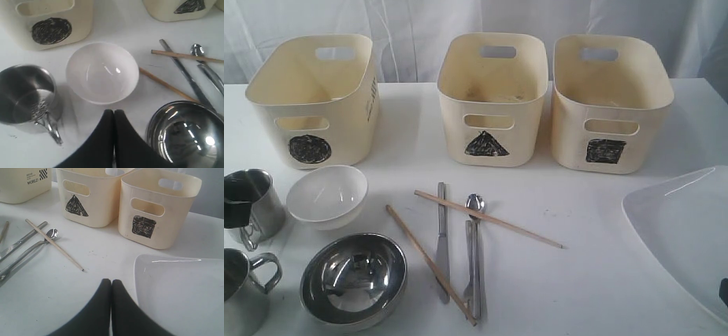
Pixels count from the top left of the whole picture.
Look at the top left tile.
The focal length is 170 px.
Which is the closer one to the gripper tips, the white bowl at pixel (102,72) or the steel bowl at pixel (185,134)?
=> steel bowl
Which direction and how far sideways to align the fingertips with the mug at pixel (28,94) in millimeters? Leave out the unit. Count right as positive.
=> -138
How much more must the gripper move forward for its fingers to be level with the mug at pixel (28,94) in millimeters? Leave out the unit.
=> 156
